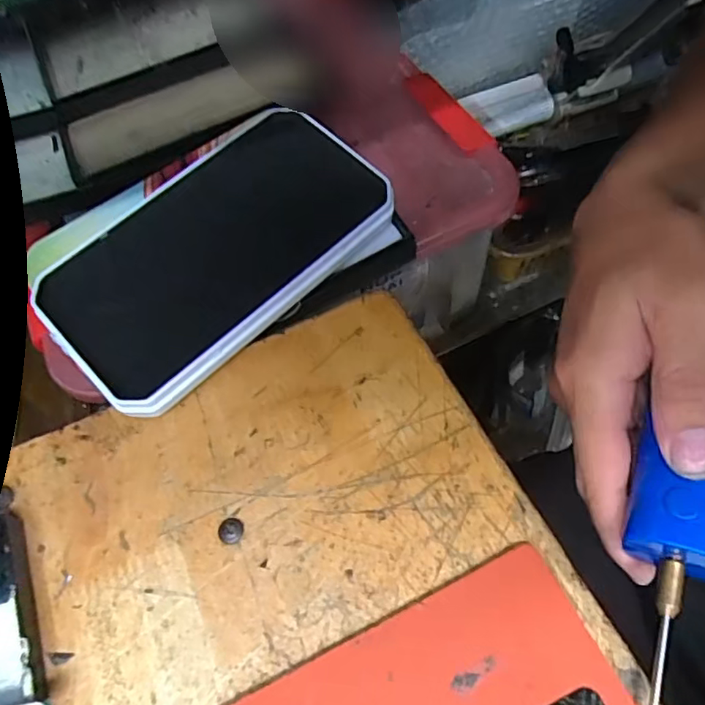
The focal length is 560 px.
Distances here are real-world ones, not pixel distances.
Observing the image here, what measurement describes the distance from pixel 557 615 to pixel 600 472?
57 mm

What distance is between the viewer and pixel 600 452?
0.734 feet

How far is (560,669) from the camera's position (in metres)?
0.201

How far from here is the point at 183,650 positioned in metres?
0.218

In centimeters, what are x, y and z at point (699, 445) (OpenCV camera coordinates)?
(12.3, 3.3, 20.0)

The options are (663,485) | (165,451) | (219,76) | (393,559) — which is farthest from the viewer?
(219,76)

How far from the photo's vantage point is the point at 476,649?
20.6cm

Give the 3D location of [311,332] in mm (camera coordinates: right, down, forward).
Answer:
(-21, -10, 287)

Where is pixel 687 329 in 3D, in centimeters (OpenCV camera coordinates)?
(12.1, -0.8, 20.5)

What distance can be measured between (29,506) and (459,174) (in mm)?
315

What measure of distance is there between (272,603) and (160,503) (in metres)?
0.067

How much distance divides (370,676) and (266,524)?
7.1 cm

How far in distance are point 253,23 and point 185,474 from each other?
331mm

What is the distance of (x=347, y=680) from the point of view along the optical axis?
204 mm

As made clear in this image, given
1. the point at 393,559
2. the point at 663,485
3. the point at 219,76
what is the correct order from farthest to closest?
the point at 219,76, the point at 393,559, the point at 663,485

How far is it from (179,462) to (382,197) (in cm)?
16.3

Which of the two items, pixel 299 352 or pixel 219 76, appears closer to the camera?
pixel 299 352

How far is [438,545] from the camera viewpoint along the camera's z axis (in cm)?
23.1

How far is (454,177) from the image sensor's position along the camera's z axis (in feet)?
1.244

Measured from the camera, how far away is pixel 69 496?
25.3 centimetres

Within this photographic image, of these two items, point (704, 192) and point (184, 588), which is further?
point (704, 192)

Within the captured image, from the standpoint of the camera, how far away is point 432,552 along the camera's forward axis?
0.229 metres
